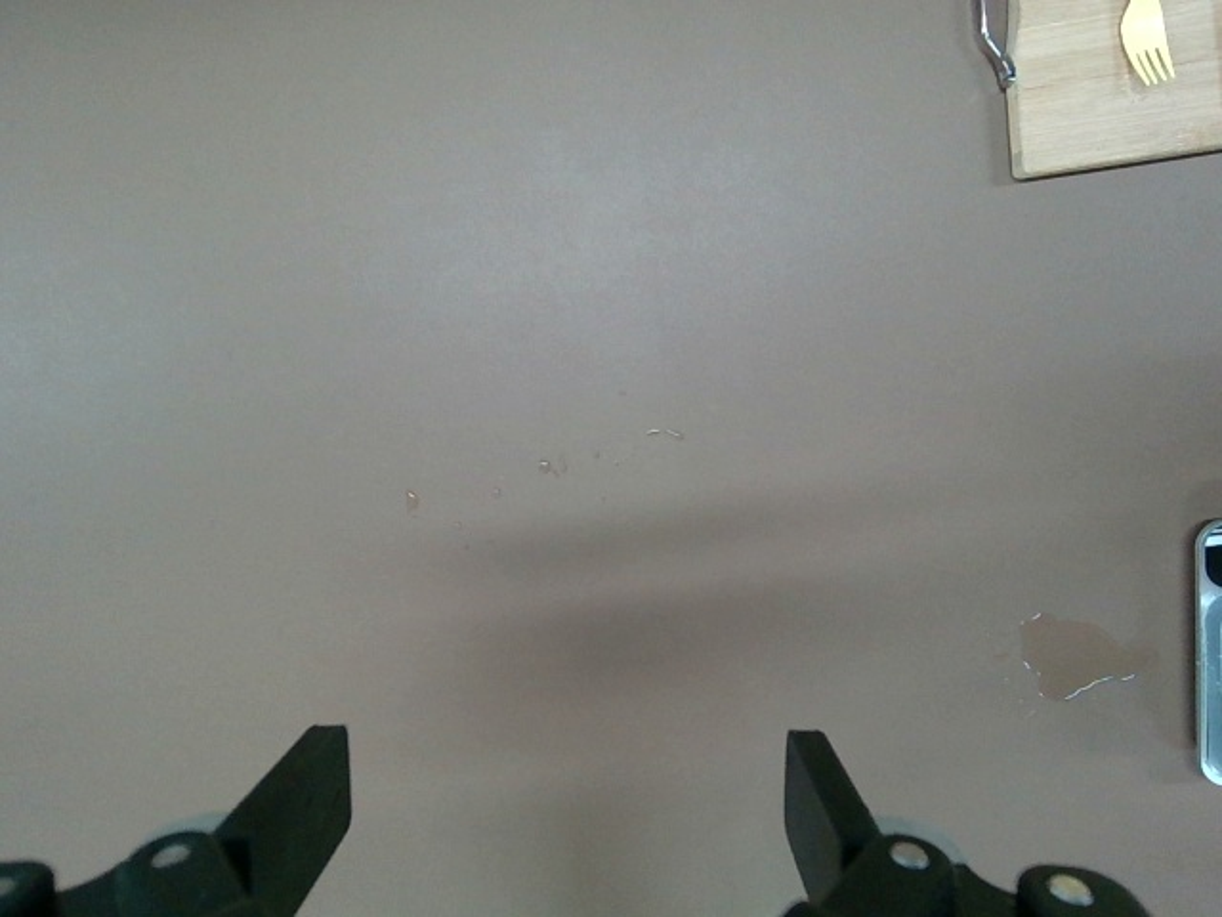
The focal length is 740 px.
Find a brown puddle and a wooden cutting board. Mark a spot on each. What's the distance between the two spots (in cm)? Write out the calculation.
Brown puddle: at (1075, 658), depth ~ 55.2 cm
Wooden cutting board: at (1083, 113), depth ~ 49.2 cm
Difference in the image plane ~ 38.2 cm
Depth difference = 55.2 - 49.2 = 6.0 cm
Straight-line distance = sqrt(difference in the image plane**2 + depth difference**2) = sqrt(38.2**2 + 6.0**2) = 38.7 cm
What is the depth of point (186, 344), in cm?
54.1
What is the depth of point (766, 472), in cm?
54.0
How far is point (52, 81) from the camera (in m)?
0.516
